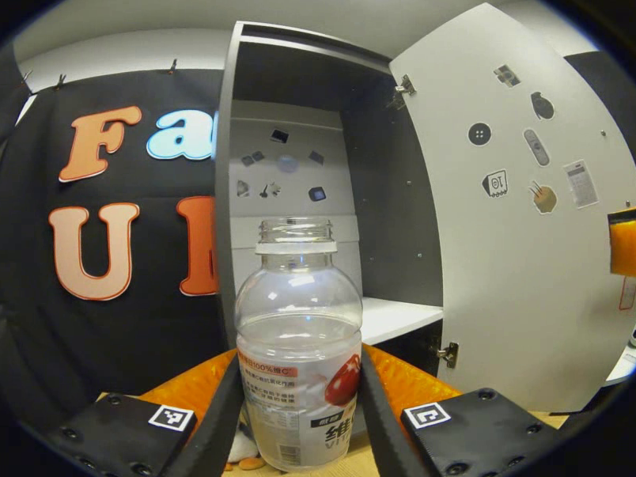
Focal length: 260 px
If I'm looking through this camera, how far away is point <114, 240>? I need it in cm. 50.0 centimeters.
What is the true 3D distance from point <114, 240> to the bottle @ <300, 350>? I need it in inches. Best guess: 26.0 inches.
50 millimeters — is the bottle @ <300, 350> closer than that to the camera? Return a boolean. false
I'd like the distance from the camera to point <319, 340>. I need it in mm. Estimated at 97 millimeters.
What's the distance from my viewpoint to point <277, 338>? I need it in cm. Approximately 9.5 centimeters.
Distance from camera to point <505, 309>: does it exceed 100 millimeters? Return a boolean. true
